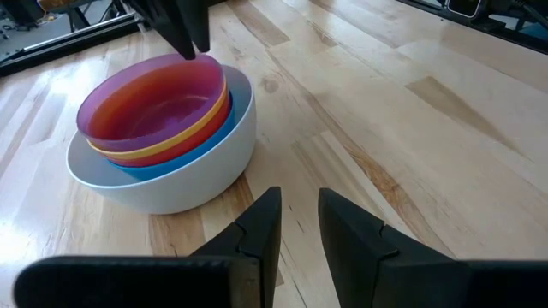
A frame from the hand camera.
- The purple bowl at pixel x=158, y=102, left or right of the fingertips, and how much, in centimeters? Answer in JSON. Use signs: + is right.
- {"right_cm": -12.8}
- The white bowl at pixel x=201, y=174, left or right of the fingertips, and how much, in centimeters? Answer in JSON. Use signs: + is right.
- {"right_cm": -6.3}
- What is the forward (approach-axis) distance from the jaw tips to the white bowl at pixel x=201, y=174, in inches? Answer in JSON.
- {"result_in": 3.3}
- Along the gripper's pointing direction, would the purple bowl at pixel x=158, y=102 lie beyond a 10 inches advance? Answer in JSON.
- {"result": false}
